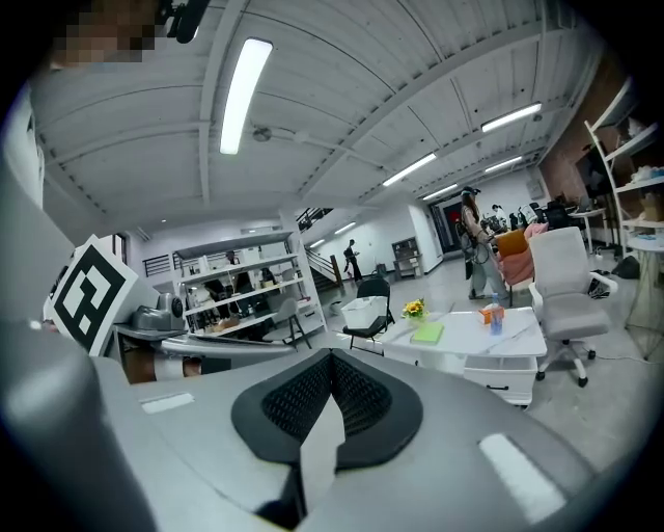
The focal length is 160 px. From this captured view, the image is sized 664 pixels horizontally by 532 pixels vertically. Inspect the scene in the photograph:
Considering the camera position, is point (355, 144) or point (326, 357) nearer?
point (326, 357)

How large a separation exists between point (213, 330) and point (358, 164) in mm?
3720

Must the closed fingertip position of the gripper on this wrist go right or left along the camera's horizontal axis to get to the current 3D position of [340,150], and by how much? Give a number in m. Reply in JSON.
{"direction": "right", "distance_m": 0.138}

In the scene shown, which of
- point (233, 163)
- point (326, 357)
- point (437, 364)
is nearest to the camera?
point (326, 357)

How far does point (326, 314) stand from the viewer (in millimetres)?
3411

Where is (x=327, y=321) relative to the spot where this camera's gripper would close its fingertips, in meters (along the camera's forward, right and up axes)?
(3.009, -0.097, -0.984)

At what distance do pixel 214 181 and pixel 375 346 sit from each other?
10.944ft

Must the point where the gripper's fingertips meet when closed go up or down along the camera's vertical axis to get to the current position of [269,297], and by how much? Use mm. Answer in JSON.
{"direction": "down", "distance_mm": 340}

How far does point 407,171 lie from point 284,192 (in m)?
2.549

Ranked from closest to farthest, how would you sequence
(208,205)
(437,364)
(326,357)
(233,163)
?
(326,357) < (437,364) < (233,163) < (208,205)

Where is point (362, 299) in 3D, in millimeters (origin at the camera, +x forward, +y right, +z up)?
(1661, 326, -313)

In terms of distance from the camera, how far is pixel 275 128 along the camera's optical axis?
1452 millimetres

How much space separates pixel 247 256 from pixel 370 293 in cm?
175.5

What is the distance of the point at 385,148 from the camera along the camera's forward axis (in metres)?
2.352

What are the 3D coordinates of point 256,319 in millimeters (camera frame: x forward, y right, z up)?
(1996, -1045, -673)

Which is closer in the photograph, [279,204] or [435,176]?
[279,204]

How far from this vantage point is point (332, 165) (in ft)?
7.602

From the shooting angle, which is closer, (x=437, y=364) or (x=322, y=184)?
(x=437, y=364)

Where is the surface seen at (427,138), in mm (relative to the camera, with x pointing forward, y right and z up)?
(2136, 1780, 2462)

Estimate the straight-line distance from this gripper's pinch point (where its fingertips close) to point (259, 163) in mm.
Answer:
2798

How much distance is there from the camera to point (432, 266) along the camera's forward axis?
15.738 feet

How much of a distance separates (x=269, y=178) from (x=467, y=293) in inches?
155.74

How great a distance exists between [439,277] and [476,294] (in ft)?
6.895

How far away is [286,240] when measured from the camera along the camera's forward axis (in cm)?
303.0

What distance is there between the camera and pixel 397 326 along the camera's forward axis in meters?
1.143

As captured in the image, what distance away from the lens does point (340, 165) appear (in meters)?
2.695

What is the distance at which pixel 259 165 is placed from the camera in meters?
2.069
